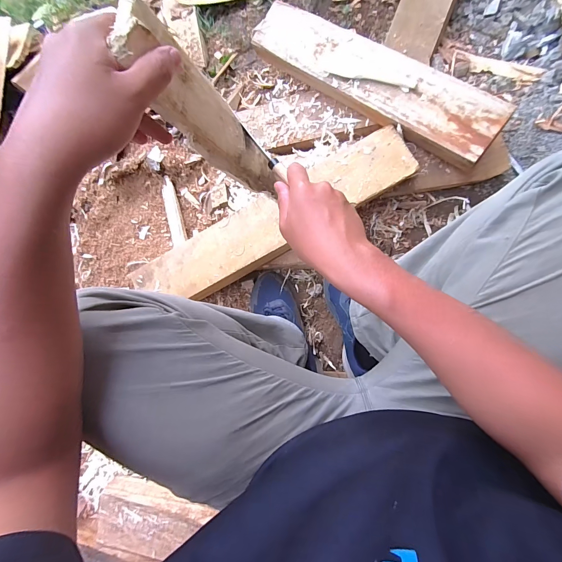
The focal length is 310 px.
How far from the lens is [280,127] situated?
2.390 feet

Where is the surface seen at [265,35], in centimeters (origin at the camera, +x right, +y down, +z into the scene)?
(-3.5, -56.4, 69.0)

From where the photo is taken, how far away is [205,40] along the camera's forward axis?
3.170 ft

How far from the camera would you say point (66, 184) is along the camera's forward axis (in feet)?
0.658

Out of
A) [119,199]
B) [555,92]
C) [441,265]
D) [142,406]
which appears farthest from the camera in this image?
[119,199]

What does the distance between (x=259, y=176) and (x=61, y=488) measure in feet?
1.309

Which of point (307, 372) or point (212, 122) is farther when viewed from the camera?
point (307, 372)

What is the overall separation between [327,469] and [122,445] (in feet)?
0.666

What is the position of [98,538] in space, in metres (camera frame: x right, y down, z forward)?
(-0.379, 0.535, 0.667)

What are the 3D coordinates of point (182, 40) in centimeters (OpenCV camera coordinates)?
(-31.0, -76.0, 95.1)

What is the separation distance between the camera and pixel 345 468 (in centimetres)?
27.8

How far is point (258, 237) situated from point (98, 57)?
45.1cm

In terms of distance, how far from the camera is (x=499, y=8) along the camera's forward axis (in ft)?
2.230

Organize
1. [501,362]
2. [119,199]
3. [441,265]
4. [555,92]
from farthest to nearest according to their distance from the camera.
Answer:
[119,199] → [555,92] → [441,265] → [501,362]

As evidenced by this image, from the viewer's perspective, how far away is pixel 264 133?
74.5cm

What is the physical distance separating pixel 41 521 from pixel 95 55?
328mm

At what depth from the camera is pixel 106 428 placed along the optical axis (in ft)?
0.999

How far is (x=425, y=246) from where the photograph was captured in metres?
0.493

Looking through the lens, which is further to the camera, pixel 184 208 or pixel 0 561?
pixel 184 208

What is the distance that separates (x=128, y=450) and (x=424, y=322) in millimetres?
317

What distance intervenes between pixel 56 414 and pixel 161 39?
307mm

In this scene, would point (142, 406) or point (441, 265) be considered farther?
point (441, 265)

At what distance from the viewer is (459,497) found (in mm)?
224
